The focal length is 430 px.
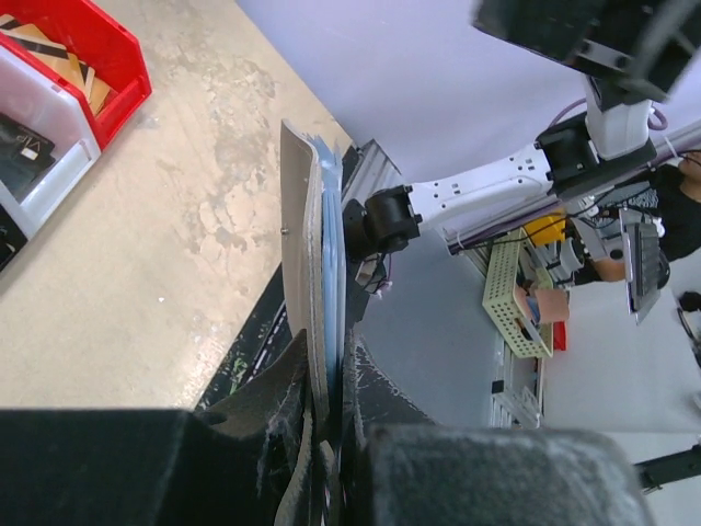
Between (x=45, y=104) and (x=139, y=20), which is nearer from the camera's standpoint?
(x=45, y=104)

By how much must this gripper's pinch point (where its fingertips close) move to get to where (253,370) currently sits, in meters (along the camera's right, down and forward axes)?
(-0.116, 0.101, 0.367)

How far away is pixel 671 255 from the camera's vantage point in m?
1.651

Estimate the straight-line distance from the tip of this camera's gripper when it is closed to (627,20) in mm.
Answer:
238

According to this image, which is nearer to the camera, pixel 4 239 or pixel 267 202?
pixel 4 239

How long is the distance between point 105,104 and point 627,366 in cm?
328.7

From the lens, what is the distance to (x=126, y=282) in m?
0.444

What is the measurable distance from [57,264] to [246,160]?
0.303 meters

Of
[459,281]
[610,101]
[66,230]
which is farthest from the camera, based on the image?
[459,281]

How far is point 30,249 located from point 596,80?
21.06 inches

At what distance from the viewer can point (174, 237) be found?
0.503 metres

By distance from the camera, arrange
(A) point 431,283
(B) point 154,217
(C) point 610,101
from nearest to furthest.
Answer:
(C) point 610,101, (B) point 154,217, (A) point 431,283

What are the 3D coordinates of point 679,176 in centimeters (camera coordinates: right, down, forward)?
(117.8, -32.7, 153.2)

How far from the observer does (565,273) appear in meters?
1.493

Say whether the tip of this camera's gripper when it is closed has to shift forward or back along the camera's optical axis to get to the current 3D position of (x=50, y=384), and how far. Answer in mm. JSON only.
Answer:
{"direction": "forward", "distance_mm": 219}

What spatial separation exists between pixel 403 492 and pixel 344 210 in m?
0.725

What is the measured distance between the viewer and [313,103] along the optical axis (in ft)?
2.669

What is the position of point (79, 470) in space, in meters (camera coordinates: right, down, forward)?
(-0.020, 0.015, 0.030)

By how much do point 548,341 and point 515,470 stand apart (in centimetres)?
110.6

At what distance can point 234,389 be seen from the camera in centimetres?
49.9

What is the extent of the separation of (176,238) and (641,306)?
0.740 metres

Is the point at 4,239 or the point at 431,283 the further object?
the point at 431,283

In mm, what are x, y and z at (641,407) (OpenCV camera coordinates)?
(1774, 872, 2618)

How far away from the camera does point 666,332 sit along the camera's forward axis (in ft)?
9.242

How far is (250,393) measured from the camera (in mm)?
87

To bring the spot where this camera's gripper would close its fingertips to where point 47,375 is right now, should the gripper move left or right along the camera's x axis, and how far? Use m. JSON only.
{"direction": "left", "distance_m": 0.262}

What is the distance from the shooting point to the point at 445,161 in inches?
35.06
